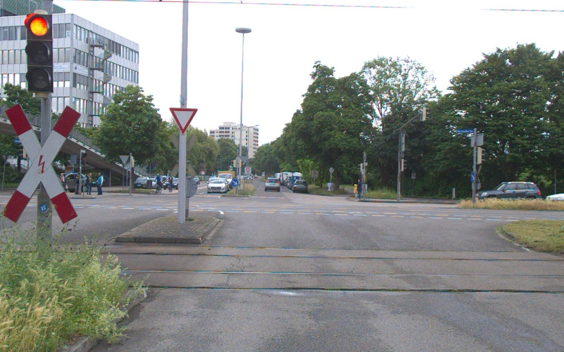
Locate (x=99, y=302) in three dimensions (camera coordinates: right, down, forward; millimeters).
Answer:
(-1791, 1177, 5689)

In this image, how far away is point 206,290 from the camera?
26.1 ft

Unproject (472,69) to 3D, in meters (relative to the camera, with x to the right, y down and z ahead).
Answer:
(18.02, -9.65, 56.27)

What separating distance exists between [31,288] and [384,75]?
63539mm

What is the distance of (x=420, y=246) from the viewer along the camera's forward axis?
13.9 meters

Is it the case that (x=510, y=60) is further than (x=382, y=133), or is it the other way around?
(x=382, y=133)

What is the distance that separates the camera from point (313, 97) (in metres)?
68.4

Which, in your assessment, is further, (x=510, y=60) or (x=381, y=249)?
(x=510, y=60)

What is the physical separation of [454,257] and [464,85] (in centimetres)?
4682

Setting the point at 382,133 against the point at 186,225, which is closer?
the point at 186,225

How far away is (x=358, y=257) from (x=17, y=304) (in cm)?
813

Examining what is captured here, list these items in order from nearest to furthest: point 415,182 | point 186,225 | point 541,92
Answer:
point 186,225, point 541,92, point 415,182

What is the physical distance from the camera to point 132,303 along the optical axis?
5.52 metres

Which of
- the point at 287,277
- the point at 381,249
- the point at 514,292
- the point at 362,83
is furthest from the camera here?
the point at 362,83

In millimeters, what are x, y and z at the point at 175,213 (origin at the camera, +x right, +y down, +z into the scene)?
(-3858, 1295, 21149)

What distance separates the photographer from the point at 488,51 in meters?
56.7

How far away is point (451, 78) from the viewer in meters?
58.6

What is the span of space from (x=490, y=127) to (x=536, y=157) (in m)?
5.10

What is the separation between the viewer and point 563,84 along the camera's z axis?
54289 mm

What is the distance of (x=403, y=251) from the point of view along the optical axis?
43.1ft

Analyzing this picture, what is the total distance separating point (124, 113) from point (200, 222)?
34983 millimetres

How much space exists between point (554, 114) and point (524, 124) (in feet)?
11.3

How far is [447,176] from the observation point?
61.6 meters
